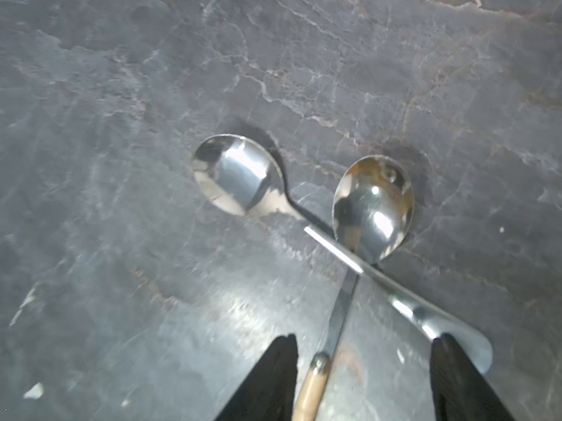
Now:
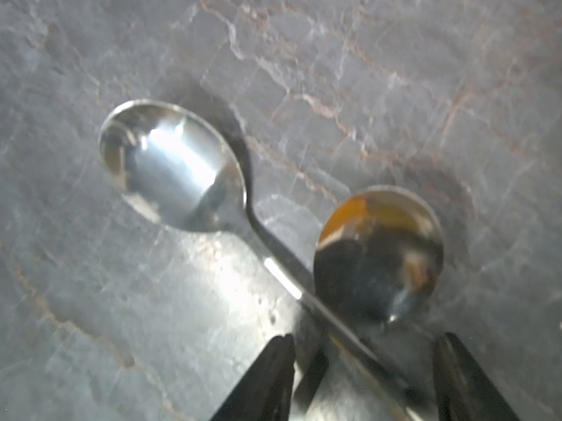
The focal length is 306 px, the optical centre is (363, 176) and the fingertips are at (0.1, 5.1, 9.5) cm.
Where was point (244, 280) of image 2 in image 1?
[289, 242]
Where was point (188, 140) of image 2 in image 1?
[246, 154]
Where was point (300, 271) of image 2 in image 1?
[326, 229]
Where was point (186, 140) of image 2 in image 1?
[244, 154]
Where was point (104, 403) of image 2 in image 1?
[201, 350]
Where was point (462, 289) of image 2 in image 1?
[432, 219]
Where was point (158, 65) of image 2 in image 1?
[218, 115]
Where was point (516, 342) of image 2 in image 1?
[474, 247]
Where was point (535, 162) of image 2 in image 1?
[463, 129]
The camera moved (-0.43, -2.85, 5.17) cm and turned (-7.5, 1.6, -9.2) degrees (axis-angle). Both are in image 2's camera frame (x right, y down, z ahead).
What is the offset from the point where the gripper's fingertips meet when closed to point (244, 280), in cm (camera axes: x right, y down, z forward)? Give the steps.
In image 1: (289, 242)
Lens distortion: small
Without the rotation = (289, 242) rotated by (7.5, -1.6, 9.2) degrees = (275, 188)
Parallax in y = 188 - 280 = -92 px
Pixels from centre = 188 - 176 = 12 px
Depth = (focal length * move down - pixels from centre * move ahead) / parallax = (306 * (-2.85) - 12 * 5.17) / (-92) = (-872.1 - 62.04) / (-92) = -934.14 / (-92) = 10.2 cm
Right of the camera: about -4.0 cm
Down from the camera: about 3.2 cm
Offset = (right, down, depth) - fingertips = (-4.0, 3.2, 10.2) - (0.1, 5.1, 9.5) = (-4.1, -1.9, 0.7) cm
Would the fingertips close on that exact spot? maybe
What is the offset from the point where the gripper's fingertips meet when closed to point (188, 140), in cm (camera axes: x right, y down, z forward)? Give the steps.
In image 1: (246, 154)
Lens distortion: small
Without the rotation = (246, 154) rotated by (7.5, -1.6, 9.2) degrees = (242, 93)
Parallax in x = 242 - 188 = 54 px
Pixels from centre = 242 - 363 = -121 px
Depth = (focal length * move right - pixels from centre * move ahead) / parallax = (306 * (-0.43) - (-121) * 5.17) / 54 = (-131.58 - (-625.57)) / 54 = 493.99 / 54 = 9.1 cm
Right of the camera = (x - centre x) * depth / focal length = (188 - 363) * 9.1 / 306 = -5.2 cm
Down from the camera = (y - centre y) * depth / focal length = (140 - 176) * 9.1 / 306 = -1.1 cm
Offset = (right, down, depth) - fingertips = (-5.2, -1.1, 9.1) - (0.1, 5.1, 9.5) = (-5.3, -6.2, -0.4) cm
Would the fingertips close on that exact spot? no
